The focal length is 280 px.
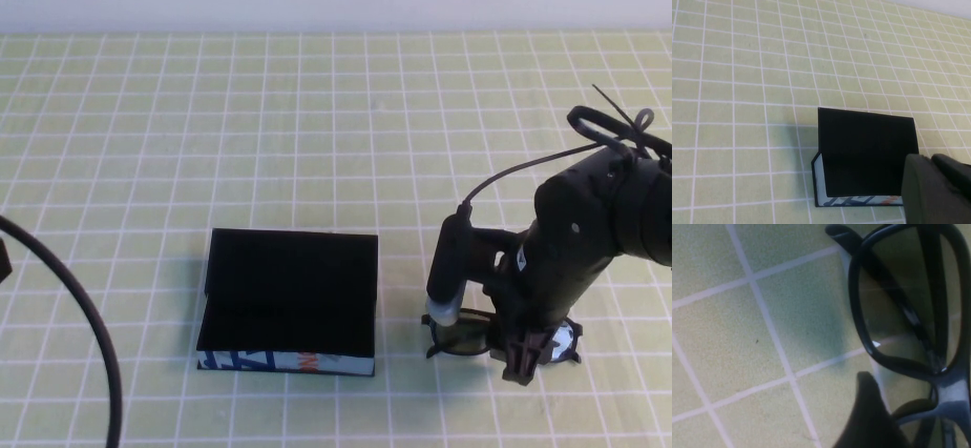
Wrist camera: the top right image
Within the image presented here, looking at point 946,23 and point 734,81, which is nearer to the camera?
point 734,81

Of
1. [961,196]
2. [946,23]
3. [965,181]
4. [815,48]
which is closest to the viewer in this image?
[961,196]

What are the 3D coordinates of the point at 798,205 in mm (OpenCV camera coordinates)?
(-28, 122, 384)

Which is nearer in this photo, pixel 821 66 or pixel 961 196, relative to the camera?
pixel 961 196

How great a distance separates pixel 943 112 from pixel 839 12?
1.101ft

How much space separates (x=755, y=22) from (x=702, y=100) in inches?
8.61

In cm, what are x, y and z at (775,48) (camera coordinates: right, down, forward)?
(-8.5, -13.1, 54.5)

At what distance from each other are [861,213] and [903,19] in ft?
1.753

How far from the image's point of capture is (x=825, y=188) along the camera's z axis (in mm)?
371

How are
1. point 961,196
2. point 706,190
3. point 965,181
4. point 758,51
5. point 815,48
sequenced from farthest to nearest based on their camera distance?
point 815,48, point 758,51, point 706,190, point 965,181, point 961,196

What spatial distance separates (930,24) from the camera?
76.5 cm

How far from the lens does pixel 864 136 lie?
0.412 metres

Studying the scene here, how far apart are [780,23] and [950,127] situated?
15.76 inches

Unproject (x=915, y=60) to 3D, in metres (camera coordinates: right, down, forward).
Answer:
(0.219, -0.126, 0.648)

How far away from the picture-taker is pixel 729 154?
1.295ft

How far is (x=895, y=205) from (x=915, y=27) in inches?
19.43

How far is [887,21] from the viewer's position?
0.712m

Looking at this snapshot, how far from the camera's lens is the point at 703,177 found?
0.368m

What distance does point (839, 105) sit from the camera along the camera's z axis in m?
0.511

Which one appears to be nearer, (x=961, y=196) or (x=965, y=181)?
(x=961, y=196)

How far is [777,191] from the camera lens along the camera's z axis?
15.22 inches

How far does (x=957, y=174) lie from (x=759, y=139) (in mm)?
361

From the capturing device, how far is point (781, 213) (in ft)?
1.218
